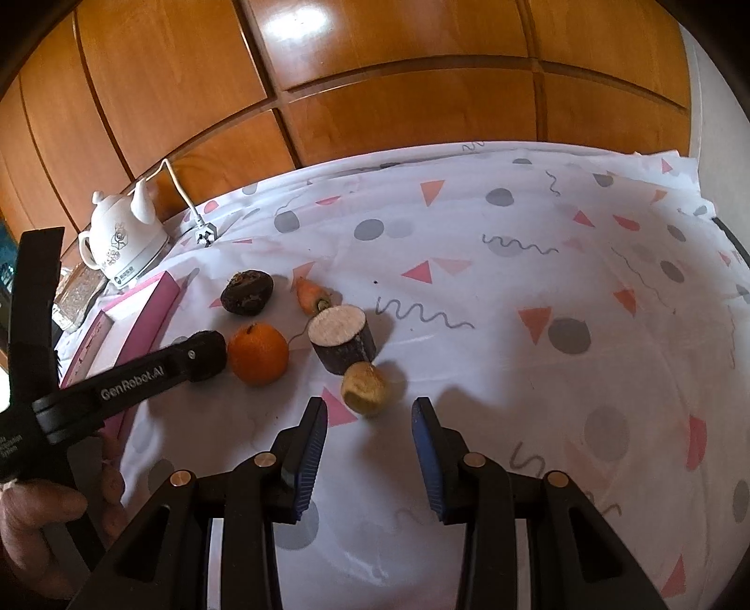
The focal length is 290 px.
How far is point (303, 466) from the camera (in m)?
0.077
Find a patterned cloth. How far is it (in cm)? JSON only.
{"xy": [566, 301], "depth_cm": 16.4}
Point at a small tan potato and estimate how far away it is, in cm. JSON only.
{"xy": [363, 386], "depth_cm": 13.7}
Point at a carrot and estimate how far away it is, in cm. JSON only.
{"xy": [313, 299], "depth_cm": 19.9}
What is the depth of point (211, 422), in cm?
16.4
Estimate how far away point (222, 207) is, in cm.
41.8
